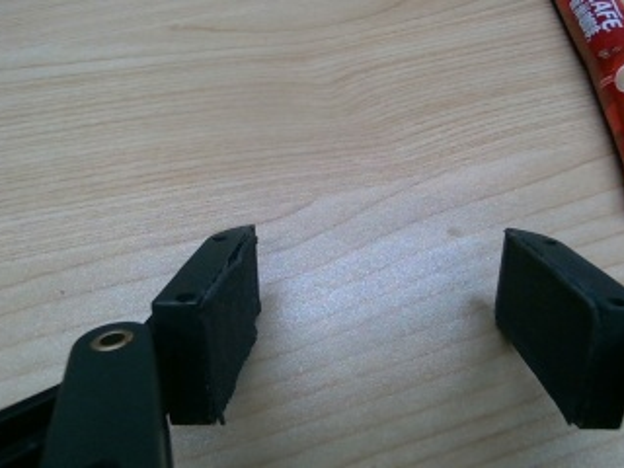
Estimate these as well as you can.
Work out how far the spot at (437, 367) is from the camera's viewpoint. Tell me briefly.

Approximately 0.100 m.

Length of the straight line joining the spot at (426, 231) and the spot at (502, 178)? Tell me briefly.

Around 0.032 m, point to point.

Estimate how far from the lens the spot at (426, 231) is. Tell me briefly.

0.119 m.

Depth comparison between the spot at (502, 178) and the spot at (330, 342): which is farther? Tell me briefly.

The spot at (502, 178) is deeper.

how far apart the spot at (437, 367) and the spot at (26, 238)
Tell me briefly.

About 0.117 m apart.

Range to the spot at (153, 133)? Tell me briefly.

0.141 m or so.

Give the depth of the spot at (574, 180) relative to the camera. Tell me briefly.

0.125 m or so.

